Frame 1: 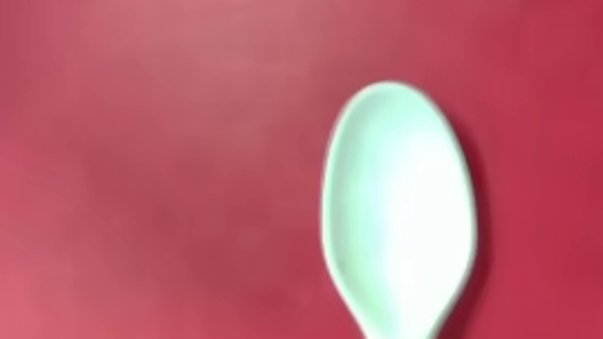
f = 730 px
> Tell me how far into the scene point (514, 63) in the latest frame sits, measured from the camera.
Approximately 0.158 meters.
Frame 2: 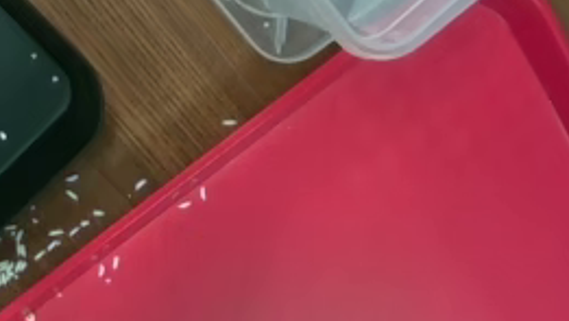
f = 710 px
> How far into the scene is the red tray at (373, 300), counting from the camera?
Its depth is about 0.390 meters.
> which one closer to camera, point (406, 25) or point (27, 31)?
Point (406, 25) is in front.
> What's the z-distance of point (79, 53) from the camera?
0.304 meters or so.
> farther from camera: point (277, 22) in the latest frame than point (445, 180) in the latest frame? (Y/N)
N
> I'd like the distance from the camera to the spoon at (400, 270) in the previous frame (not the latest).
Its depth is about 0.161 meters.
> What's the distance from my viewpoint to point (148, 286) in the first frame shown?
Around 0.185 meters.
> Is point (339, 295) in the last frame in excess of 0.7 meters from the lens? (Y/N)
N
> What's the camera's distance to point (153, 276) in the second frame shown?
It's about 0.342 meters away.
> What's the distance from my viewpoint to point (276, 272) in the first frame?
It's about 0.174 meters away.
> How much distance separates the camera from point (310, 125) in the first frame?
Maybe 0.172 meters.
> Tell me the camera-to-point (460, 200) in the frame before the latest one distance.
The depth is 0.158 meters.
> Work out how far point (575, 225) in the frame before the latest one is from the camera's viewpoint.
Approximately 0.153 meters.
